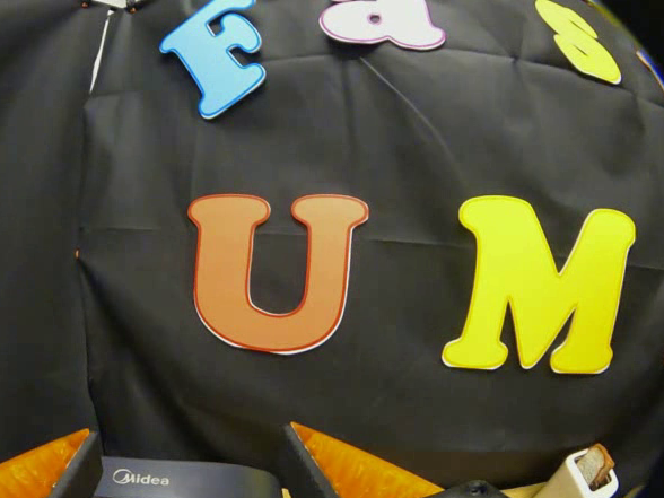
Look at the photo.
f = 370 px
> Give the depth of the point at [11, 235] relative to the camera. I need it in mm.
504
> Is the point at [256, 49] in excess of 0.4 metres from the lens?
Yes.
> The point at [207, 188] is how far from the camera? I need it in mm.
637
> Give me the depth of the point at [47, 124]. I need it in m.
0.576
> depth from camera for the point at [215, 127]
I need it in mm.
651
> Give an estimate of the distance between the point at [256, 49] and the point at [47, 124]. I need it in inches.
19.9
